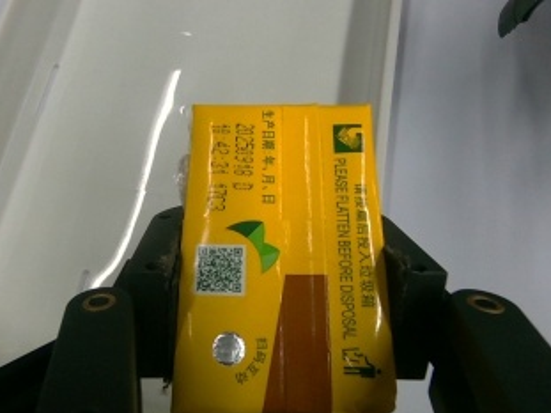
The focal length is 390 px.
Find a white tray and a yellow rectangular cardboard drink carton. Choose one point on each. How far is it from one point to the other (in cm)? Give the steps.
White tray: at (50, 187), depth ≈ 21.3 cm
Yellow rectangular cardboard drink carton: at (284, 350), depth ≈ 7.3 cm
Gap across the image ≈ 11.9 cm
Depth gap = 21.3 - 7.3 = 14.0 cm
Straight-line distance = √(gap across the image² + depth gap²) = √(11.9² + 14.0²) = 18.4 cm
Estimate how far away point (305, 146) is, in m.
0.086
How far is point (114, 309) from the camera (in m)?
0.067
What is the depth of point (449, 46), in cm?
22.8
